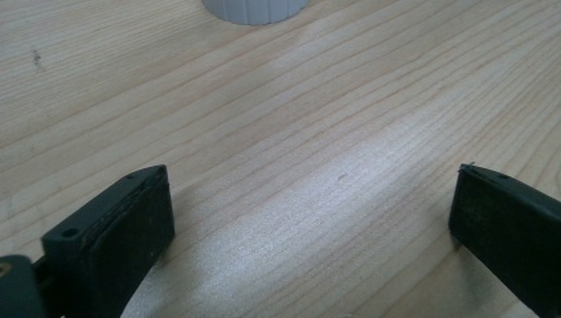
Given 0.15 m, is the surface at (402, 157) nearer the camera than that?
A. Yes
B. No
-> A
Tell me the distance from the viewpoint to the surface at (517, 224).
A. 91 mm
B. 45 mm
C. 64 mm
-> C
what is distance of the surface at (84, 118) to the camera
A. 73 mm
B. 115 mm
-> B
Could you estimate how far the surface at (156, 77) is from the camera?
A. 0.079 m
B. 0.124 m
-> B
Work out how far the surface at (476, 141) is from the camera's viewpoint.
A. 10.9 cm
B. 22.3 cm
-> A
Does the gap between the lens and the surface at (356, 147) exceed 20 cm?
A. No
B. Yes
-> A
